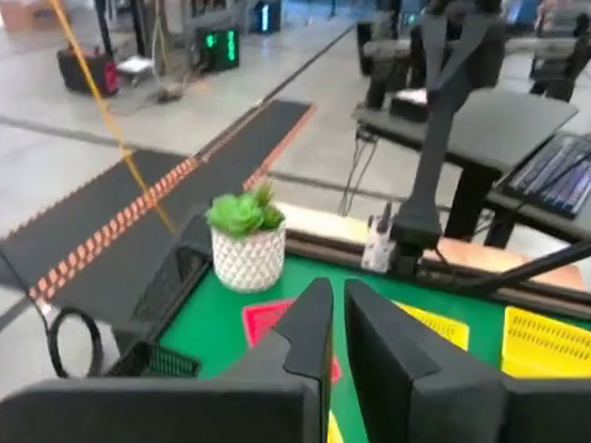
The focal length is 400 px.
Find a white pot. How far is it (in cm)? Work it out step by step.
Location: (246, 257)
Opposite edges: (213, 261), (283, 256)
Span in the image = √((283 − 213)² + (261 − 256)²) = 70 px
True span ≈ 12.9 cm
Depth = focal length × true span ÷ span in the image = 400 × 12.9 ÷ 70 = 73.7 cm
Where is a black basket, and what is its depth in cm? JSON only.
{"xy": [148, 361], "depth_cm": 58.6}
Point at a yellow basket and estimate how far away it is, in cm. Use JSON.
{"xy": [553, 350], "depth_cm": 65.1}
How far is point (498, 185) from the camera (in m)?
0.97
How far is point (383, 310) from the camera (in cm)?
8.1
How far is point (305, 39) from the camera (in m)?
6.08
